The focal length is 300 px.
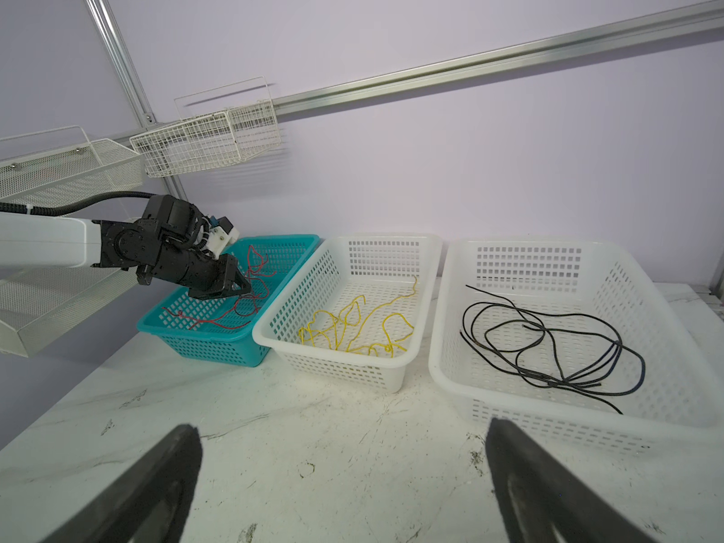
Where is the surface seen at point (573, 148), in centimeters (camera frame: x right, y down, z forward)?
(35.6, -19.7, 54.2)

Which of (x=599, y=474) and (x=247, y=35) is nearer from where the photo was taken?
(x=599, y=474)

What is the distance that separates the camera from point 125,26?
0.645 metres

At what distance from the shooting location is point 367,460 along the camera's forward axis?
40.1 cm

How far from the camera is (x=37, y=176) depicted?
52.9cm

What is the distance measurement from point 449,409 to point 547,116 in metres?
0.470

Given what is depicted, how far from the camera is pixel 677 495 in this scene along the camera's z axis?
0.340m

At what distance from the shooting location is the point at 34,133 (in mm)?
537

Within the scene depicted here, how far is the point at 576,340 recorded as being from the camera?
0.497 m

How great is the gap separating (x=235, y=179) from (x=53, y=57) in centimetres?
40.7

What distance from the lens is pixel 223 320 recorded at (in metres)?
0.689

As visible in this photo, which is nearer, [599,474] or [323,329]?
[599,474]

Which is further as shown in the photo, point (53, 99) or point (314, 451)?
point (53, 99)

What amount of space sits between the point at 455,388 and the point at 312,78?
0.577 metres

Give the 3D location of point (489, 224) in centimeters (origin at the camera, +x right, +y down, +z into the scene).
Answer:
(25.7, -9.1, 64.5)

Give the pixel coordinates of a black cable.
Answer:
(615,345)

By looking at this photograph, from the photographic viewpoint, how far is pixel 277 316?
0.523 meters

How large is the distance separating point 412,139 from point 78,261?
560mm
